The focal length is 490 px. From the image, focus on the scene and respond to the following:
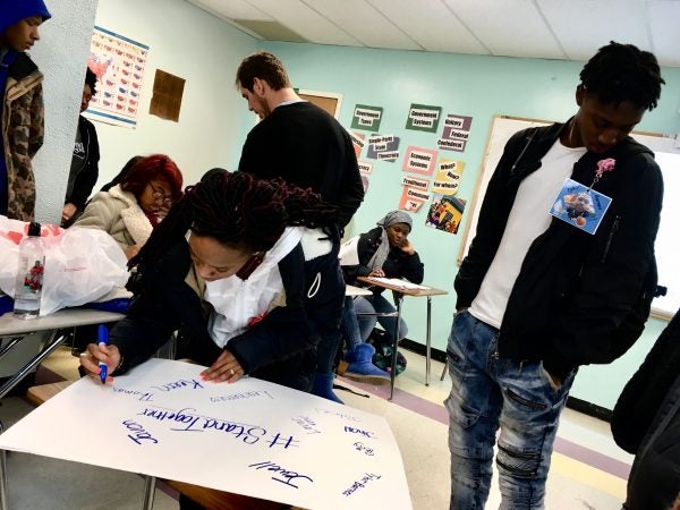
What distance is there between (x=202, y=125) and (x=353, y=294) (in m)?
3.18

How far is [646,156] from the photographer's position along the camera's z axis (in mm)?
1034

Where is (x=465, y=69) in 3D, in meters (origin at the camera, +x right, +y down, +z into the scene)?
(1.10, -1.63, 4.29)

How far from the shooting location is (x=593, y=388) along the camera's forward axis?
372 centimetres

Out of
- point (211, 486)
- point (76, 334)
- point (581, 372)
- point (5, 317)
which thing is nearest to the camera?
point (211, 486)

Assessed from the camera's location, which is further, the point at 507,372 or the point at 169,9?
the point at 169,9

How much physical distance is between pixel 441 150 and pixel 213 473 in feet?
13.3

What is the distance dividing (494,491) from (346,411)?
5.32 feet

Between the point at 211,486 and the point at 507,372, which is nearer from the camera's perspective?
the point at 211,486

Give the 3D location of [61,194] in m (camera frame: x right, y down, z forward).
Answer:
(-1.05, -0.23, 1.84)

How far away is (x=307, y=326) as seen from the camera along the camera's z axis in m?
1.12

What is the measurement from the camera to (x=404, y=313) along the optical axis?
4531mm

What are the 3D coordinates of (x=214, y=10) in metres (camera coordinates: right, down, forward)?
(-1.22, -2.38, 4.75)

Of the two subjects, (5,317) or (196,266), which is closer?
(196,266)

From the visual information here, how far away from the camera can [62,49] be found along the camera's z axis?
170cm

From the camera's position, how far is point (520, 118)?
13.3 ft

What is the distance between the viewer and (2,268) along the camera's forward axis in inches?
50.6

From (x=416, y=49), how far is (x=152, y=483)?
14.0 feet

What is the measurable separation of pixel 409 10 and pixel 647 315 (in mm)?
3246

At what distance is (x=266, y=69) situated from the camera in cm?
196

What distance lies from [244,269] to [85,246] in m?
0.66

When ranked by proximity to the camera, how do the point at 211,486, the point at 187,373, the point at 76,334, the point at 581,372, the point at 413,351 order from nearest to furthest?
the point at 211,486
the point at 187,373
the point at 76,334
the point at 581,372
the point at 413,351

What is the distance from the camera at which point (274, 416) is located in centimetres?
91
